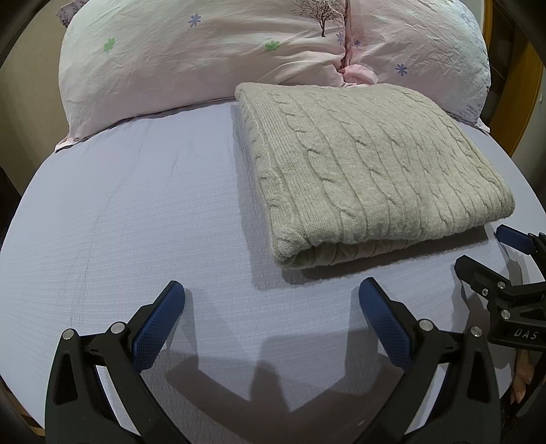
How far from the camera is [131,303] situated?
0.093m

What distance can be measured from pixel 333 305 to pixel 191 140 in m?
0.184

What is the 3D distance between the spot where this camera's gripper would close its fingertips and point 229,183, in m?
0.071

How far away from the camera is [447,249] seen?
11.6 cm

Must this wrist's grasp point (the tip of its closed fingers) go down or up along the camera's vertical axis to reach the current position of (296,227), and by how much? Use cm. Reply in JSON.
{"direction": "up", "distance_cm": 3.4}

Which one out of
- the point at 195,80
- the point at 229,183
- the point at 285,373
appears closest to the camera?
the point at 285,373

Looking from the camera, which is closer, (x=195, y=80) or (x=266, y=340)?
(x=266, y=340)

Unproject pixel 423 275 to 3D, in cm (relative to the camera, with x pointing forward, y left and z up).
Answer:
(10.6, -9.7, -3.3)

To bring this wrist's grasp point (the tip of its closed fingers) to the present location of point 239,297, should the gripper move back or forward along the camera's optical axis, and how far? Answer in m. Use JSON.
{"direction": "back", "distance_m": 0.032}

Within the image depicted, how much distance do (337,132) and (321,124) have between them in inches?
0.44

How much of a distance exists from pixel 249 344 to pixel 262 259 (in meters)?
0.046

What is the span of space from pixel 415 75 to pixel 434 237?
35.2 cm

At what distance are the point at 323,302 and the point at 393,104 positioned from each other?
0.591 feet

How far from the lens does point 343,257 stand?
100 millimetres

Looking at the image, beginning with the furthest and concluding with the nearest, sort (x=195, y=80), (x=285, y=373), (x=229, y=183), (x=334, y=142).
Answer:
(x=195, y=80) > (x=229, y=183) > (x=334, y=142) > (x=285, y=373)

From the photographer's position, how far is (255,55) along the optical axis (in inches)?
8.25

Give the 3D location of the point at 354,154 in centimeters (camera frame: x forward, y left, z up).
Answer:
(9.8, -4.3, 3.6)

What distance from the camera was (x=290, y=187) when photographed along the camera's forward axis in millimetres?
89

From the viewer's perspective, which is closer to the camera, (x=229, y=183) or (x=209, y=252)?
(x=209, y=252)

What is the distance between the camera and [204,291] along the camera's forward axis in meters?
0.100

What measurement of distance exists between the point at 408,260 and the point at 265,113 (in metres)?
0.131

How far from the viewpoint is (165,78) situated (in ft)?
0.663

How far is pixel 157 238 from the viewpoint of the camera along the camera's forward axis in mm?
119

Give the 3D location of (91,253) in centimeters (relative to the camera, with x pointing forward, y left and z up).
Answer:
(10.9, 12.9, -2.1)

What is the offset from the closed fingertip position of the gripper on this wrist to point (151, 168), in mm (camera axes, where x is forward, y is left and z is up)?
(30, 106, 84)

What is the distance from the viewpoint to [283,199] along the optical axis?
0.087m
